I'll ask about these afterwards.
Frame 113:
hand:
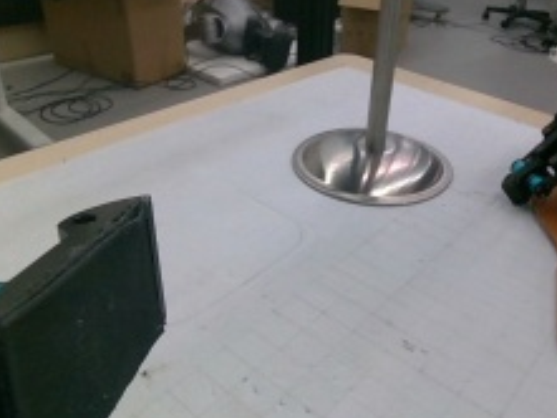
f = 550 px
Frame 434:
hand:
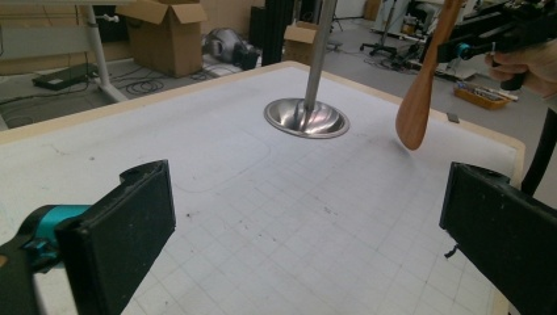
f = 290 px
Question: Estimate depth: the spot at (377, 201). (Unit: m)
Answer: Approx. 0.337 metres

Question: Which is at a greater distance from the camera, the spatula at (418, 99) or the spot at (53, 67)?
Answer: The spot at (53, 67)

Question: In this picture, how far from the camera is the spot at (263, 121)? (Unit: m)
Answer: Approx. 0.470 metres

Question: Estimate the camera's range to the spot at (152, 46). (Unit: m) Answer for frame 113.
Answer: Approx. 2.337 metres

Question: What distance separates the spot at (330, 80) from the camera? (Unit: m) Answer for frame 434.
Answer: Approx. 0.677 metres

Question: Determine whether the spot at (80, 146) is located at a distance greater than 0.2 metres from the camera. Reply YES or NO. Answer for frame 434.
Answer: YES

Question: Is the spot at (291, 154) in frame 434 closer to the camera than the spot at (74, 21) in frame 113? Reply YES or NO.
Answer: YES

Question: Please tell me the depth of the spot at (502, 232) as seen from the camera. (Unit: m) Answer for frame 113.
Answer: Approx. 0.416 metres

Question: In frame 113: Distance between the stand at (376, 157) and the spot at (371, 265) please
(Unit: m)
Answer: Approx. 0.145 metres

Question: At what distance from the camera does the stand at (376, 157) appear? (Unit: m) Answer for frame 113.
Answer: Approx. 0.496 metres

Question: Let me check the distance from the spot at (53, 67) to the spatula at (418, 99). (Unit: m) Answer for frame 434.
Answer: Approx. 2.553 metres

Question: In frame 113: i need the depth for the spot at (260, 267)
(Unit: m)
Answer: Approx. 0.380 metres

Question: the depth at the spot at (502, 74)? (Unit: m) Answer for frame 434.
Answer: Approx. 0.373 metres

